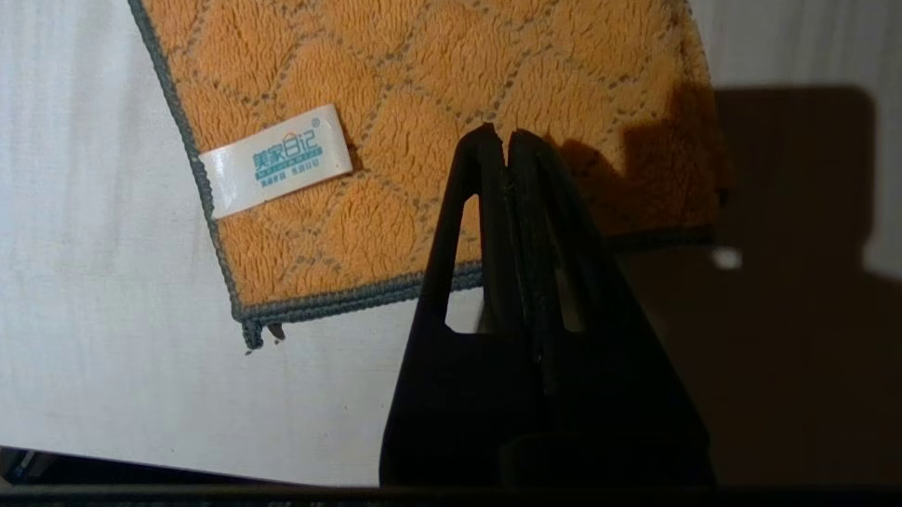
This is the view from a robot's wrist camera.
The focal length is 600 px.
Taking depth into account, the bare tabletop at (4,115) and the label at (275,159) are 12.0 cm apart.
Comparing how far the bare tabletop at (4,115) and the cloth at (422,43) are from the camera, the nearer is the cloth.
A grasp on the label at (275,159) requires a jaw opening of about 2.2 cm.
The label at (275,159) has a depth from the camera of 19.0 cm.
